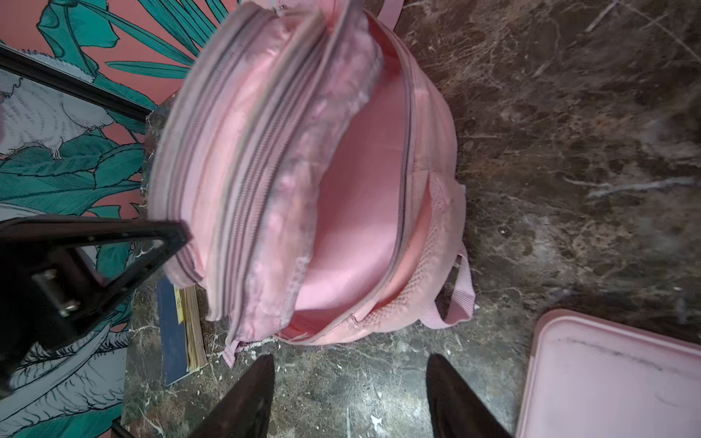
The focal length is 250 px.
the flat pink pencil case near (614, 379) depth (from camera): 14.0 cm.
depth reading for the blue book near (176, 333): 44.0 cm.
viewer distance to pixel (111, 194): 61.7 cm.
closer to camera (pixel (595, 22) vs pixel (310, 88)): Pixel (310, 88).
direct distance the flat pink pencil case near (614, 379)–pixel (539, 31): 24.0 cm.
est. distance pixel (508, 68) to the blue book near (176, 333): 58.7 cm.
